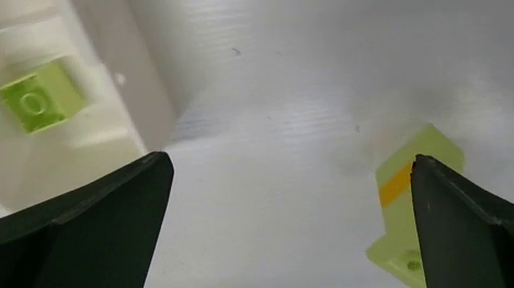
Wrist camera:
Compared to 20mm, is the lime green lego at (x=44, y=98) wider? Yes.
